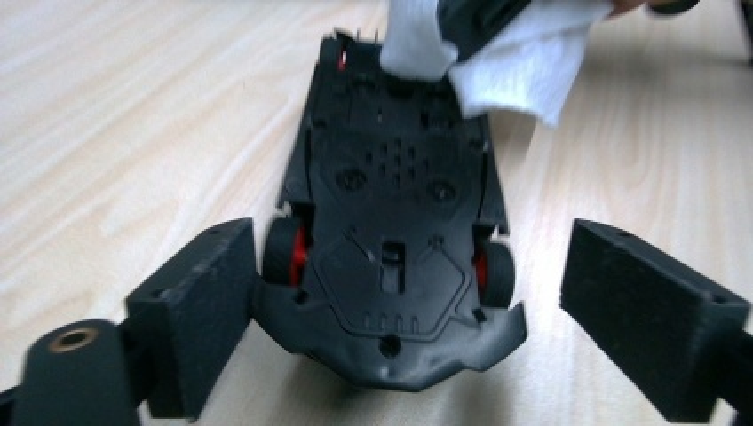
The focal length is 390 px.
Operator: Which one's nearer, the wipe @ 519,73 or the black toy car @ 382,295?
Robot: That's the black toy car.
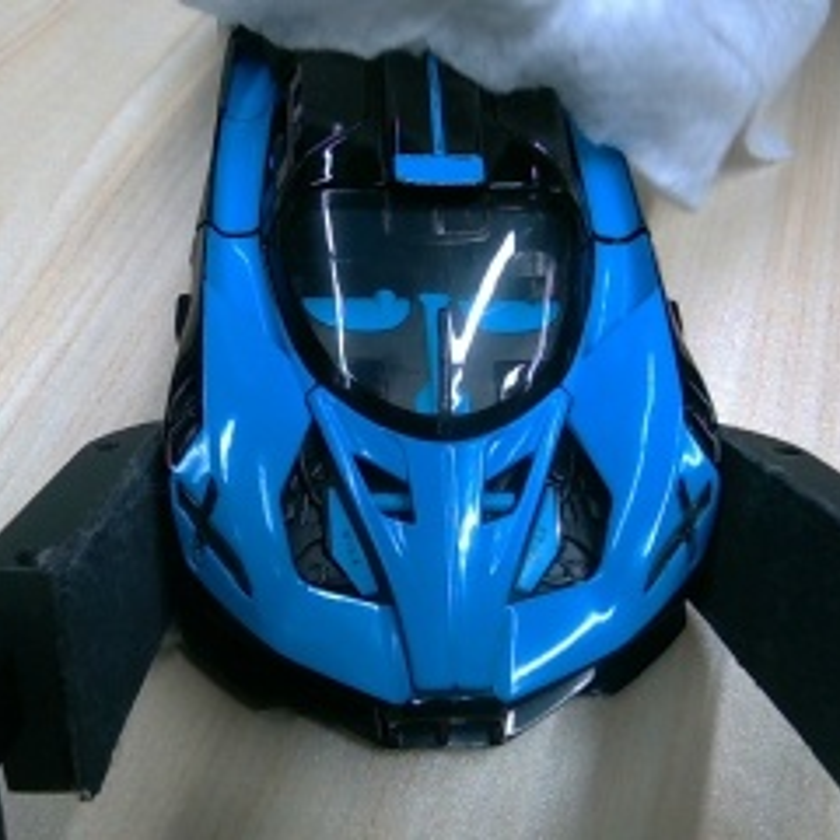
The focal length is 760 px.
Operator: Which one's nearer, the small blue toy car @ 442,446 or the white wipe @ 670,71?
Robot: That's the small blue toy car.
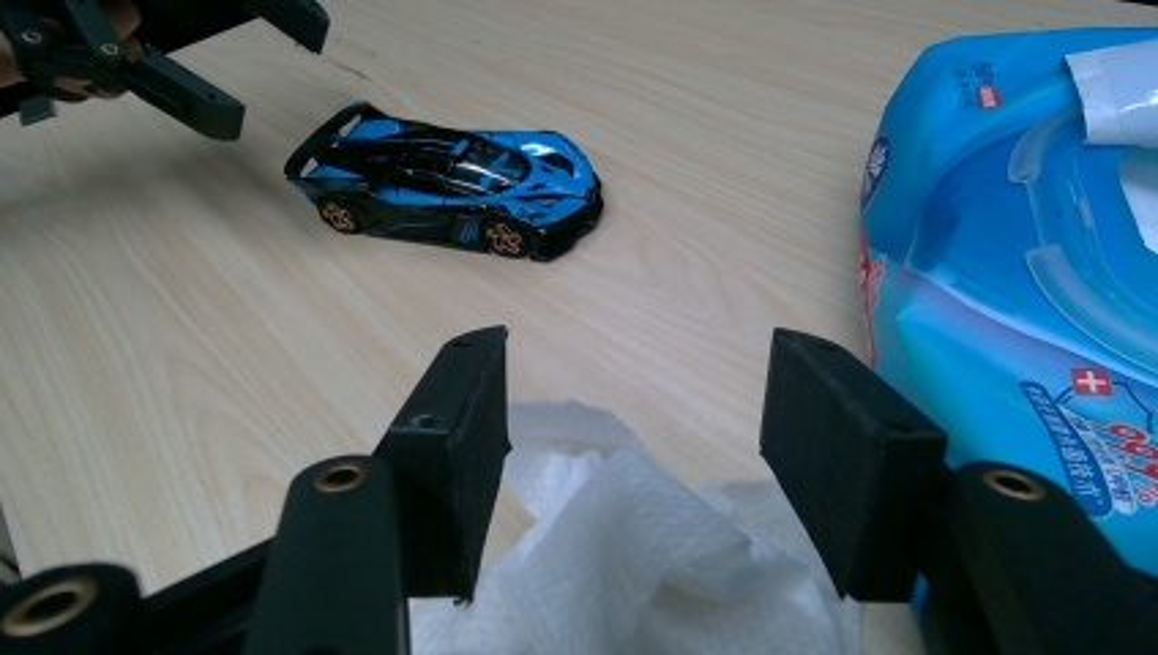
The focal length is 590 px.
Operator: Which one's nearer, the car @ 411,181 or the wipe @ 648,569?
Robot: That's the wipe.
